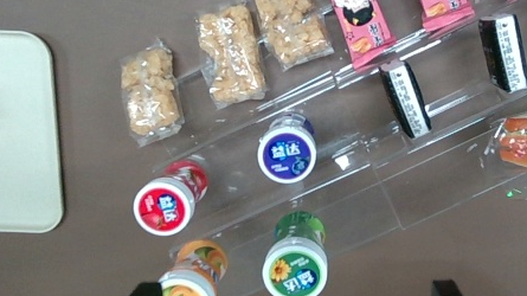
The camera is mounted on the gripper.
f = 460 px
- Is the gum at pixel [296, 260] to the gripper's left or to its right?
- Left
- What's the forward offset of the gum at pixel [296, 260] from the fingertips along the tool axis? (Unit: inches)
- 8.6 inches
